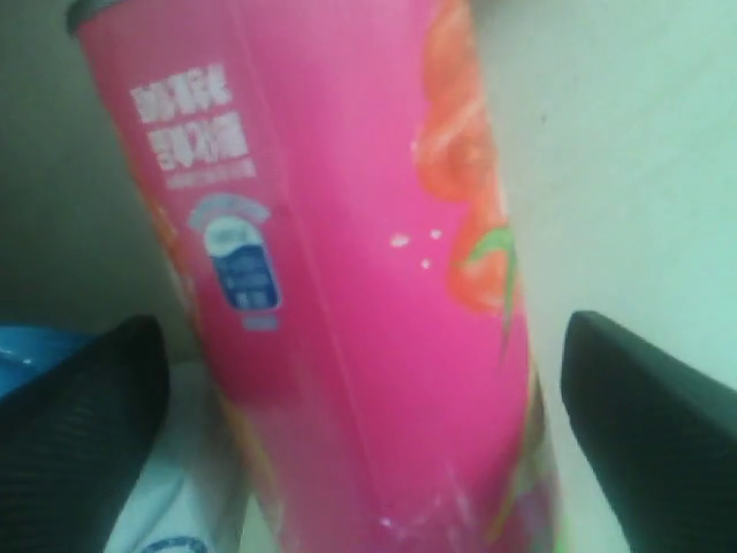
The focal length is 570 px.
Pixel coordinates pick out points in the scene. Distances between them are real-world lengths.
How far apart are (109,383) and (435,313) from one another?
55 mm

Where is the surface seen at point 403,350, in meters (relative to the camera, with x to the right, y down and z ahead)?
(0.006, 0.015, 0.086)

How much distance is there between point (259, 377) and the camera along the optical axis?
91mm

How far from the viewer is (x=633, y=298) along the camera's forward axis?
0.156 meters

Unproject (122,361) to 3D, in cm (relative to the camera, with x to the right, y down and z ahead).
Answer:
(-4.3, 1.9, 10.0)

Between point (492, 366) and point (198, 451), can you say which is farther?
point (198, 451)

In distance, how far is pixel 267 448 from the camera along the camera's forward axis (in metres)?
0.098

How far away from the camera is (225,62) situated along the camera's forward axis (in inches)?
2.87

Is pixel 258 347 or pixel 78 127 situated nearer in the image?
pixel 258 347

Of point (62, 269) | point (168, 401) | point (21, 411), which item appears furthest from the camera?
point (62, 269)

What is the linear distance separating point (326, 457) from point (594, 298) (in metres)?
0.095

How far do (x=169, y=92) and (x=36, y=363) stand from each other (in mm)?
76

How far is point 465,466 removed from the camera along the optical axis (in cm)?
9.5

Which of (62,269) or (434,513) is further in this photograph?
(62,269)

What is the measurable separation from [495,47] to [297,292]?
0.287 ft

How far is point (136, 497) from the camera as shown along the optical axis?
0.363 ft

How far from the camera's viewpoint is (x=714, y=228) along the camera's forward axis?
0.496 feet

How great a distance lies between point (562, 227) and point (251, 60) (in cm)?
10.3

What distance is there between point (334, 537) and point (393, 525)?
0.011m

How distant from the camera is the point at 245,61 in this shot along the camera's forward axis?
0.238 ft

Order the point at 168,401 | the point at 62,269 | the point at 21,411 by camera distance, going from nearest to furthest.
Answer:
the point at 21,411, the point at 168,401, the point at 62,269

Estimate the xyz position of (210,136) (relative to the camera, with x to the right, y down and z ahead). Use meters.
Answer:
(-0.021, -0.016, 0.077)

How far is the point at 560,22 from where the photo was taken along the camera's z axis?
0.136 metres
